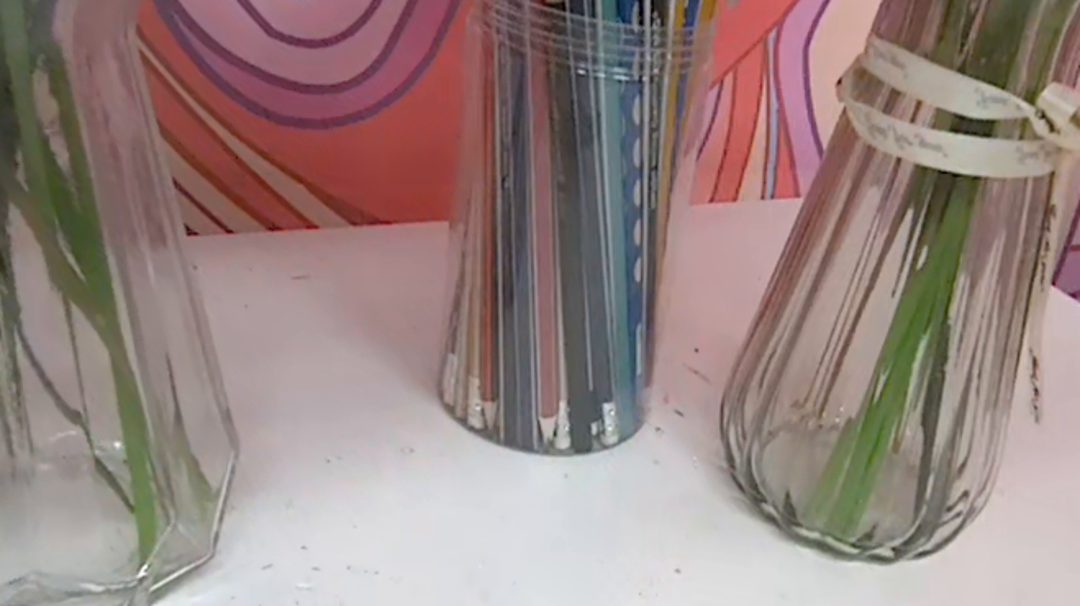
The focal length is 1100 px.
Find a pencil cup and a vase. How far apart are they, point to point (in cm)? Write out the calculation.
Pencil cup: pixel (574, 113), depth ≈ 35.1 cm
Vase: pixel (7, 441), depth ≈ 27.1 cm
Difference across the image ≈ 16.5 cm
Depth difference = 35.1 - 27.1 = 8.0 cm
Straight-line distance = sqrt(difference across the image^2 + depth difference^2) = sqrt(16.5^2 + 8.0^2) = 18.3 cm
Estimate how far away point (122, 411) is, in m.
0.280
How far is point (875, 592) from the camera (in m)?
0.378
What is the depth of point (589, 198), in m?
0.365
